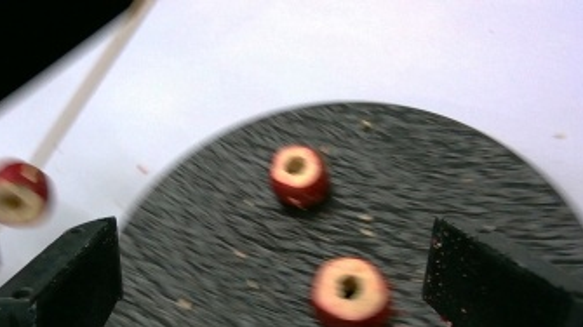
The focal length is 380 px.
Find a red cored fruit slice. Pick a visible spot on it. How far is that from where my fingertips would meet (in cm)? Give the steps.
Where the fingertips would meet: at (267, 230), depth ≈ 11.2 cm
Red cored fruit slice: at (350, 296), depth ≈ 14.8 cm
Forward = object depth − fingertip depth = 14.8 − 11.2 = 3.6 cm
Right of the fingertips ≈ 3.5 cm
Down from the fingertips ≈ 2.8 cm
Distance = √(forward² + right² + down²) = √(3.6² + 3.5² + 2.8²) = 5.7 cm
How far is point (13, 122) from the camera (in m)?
0.406
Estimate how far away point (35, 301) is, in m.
0.063
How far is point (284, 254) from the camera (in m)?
0.184
